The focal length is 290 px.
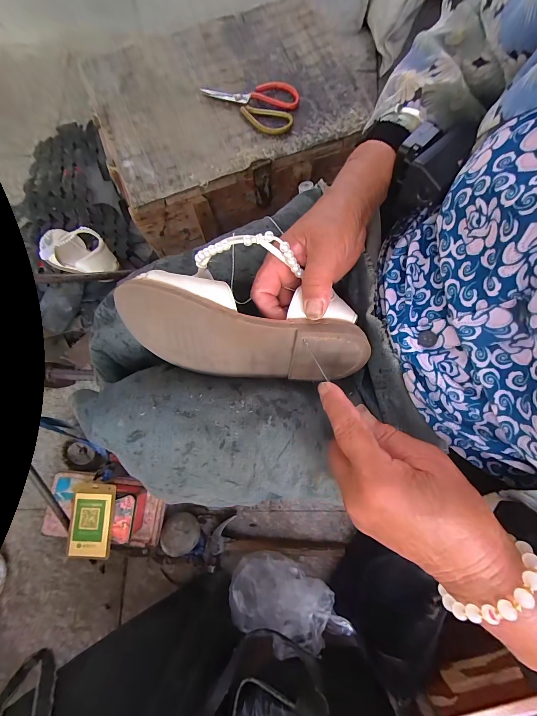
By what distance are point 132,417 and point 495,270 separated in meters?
0.268

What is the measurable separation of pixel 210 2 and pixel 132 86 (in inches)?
14.21

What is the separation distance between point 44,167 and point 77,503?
2.548 ft

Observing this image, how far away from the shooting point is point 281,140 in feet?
1.675

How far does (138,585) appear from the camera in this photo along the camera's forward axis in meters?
0.566

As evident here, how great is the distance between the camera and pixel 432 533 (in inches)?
6.24

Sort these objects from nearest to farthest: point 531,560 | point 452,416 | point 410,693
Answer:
1. point 531,560
2. point 452,416
3. point 410,693

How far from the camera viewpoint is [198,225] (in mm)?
600

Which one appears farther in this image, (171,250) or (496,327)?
(171,250)

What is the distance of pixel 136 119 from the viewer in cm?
52.0

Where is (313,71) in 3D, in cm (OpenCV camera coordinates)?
(7.9, -50.5, 51.5)

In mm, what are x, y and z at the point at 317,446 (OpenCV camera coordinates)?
(40, 71, 235)

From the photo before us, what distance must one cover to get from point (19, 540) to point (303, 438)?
2.268 feet

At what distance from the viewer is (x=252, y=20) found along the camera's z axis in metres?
0.512

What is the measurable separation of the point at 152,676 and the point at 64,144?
1062 mm

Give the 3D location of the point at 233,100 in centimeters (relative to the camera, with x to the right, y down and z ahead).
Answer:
(-6.1, -45.1, 51.4)

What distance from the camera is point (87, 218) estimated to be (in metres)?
0.698

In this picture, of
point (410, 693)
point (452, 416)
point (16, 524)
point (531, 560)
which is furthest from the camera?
point (16, 524)

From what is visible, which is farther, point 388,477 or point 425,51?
point 425,51

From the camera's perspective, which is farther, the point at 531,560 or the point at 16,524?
the point at 16,524

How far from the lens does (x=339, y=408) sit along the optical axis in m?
0.198

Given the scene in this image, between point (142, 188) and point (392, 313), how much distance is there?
0.483m

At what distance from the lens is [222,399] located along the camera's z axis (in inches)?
9.69
